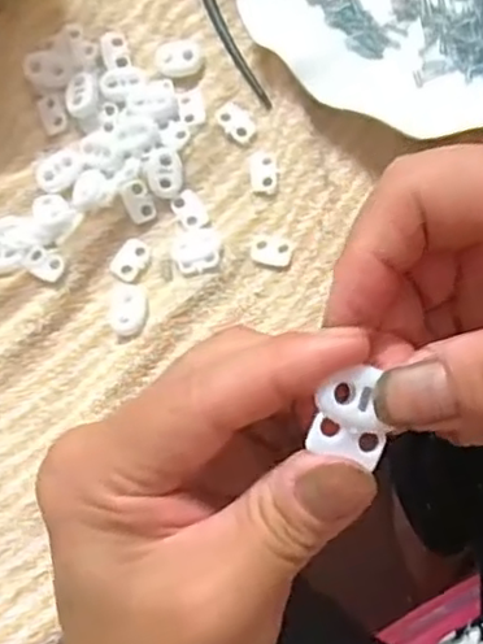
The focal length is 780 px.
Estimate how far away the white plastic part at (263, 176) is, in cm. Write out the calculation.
Edge pixels: (264, 153), (264, 196)
True size ≈ 2.0 cm
Size in pixels = 196 - 153 = 43 px
Depth = focal length · true size / size in pixels = 780 · 2.0 / 43 = 36.3 cm
